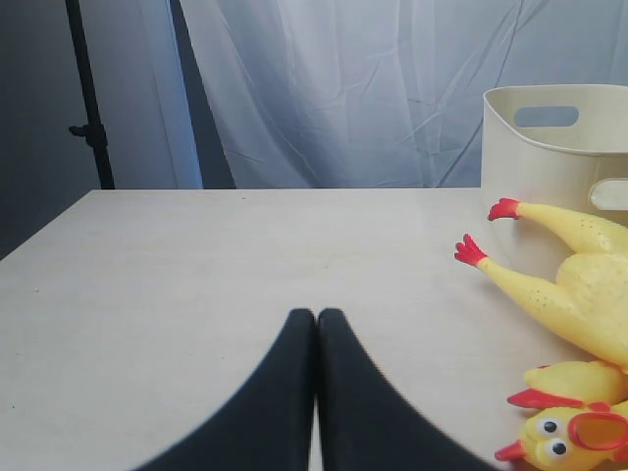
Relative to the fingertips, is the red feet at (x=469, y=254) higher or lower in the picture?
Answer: Higher.
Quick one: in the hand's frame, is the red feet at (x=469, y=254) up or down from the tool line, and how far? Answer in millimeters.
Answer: 121 millimeters down.
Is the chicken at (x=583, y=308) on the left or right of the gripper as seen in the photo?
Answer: Right.
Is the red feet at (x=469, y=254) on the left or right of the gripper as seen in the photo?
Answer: Right.
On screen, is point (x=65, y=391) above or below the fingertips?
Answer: Below.
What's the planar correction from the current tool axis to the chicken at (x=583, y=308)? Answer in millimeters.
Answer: 180 millimeters right and 103 millimeters down.
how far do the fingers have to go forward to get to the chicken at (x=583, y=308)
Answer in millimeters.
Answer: Around 184 millimeters.
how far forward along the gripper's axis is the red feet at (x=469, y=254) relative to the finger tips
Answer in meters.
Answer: Around 0.305 meters.
